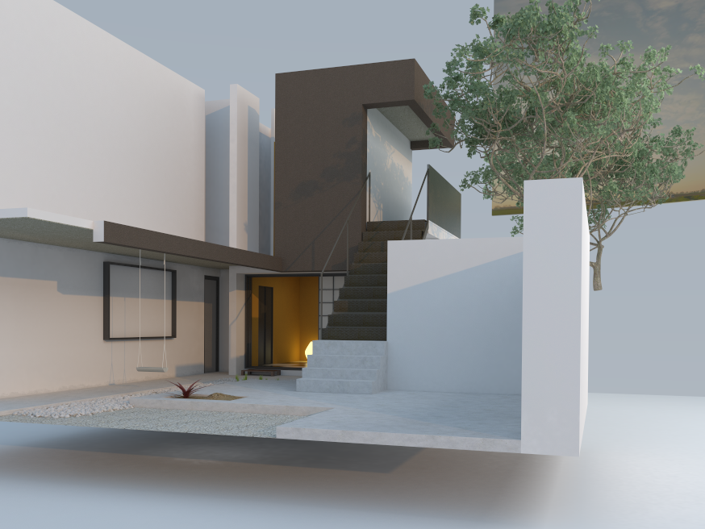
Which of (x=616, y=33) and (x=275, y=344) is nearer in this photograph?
(x=275, y=344)

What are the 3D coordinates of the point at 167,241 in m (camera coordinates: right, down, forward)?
(-2.59, -0.31, 10.15)

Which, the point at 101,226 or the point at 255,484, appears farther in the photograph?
the point at 101,226

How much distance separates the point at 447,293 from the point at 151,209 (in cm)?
589

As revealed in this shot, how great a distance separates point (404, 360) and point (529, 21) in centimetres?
492

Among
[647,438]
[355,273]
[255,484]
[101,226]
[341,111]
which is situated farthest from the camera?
[341,111]

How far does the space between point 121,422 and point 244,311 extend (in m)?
6.85

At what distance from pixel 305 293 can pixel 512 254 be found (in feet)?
26.0

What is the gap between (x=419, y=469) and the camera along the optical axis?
8.34 m

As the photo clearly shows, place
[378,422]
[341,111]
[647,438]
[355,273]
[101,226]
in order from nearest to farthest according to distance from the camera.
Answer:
1. [378,422]
2. [101,226]
3. [647,438]
4. [355,273]
5. [341,111]

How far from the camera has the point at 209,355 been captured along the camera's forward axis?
48.9ft

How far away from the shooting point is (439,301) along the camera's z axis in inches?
411

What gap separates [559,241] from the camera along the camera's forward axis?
6052 millimetres

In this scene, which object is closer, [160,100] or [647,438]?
[647,438]

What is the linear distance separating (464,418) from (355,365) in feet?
10.7

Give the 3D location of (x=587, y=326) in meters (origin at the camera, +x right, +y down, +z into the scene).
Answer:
(3.04, 0.79, 9.09)

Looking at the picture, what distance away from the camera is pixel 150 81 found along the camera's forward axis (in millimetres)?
13300

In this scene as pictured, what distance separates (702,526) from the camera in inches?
235

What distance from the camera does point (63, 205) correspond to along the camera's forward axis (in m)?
11.0

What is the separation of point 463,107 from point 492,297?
135 inches

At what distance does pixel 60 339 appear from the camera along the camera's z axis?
10826 mm

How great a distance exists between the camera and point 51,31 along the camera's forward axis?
11.0 metres

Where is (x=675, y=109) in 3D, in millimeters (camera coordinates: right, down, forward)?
(9823, -4699, 21929)
